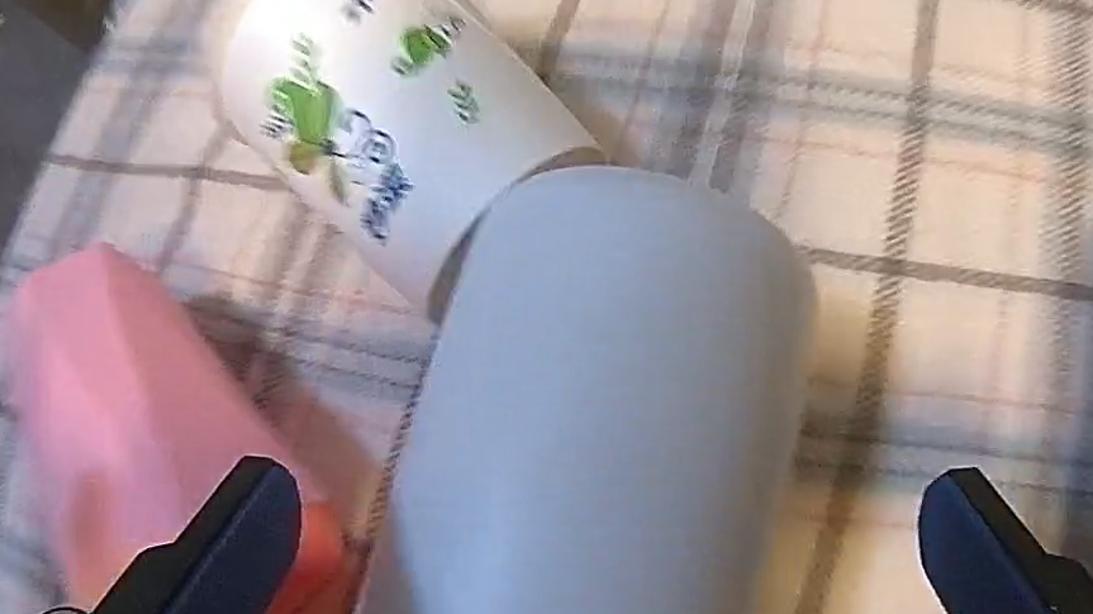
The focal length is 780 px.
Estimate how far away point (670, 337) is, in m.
0.118
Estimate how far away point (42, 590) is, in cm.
17.6
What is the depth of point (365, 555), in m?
0.172
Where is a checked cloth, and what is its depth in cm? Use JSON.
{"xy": [1003, 147], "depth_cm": 18.8}
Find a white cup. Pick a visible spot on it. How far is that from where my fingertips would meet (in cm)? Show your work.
Where the fingertips would meet: at (620, 462), depth ≈ 12.9 cm
White cup: at (362, 72), depth ≈ 15.0 cm
Forward = object depth - fingertip depth = 15.0 - 12.9 = 2.1 cm
Right of the fingertips ≈ -5.2 cm
Down from the fingertips ≈ -7.2 cm
Distance = √(forward² + right² + down²) = √(2.1² + (-5.2)² + (-7.2)²) = 9.1 cm
